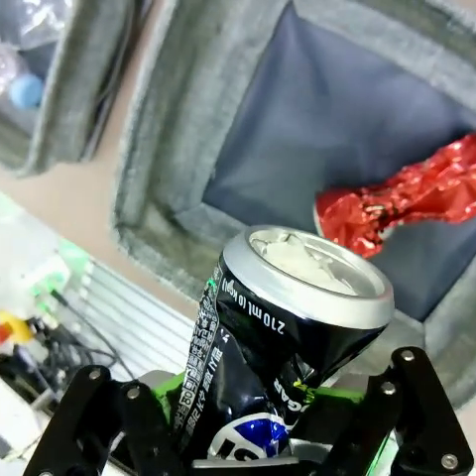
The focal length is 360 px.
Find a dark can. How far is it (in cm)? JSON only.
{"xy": [293, 304], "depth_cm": 8.8}
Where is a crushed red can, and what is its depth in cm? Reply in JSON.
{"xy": [458, 183], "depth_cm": 18.1}
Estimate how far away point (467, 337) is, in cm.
22.7
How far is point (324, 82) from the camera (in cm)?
22.0
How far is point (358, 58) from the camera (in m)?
0.21
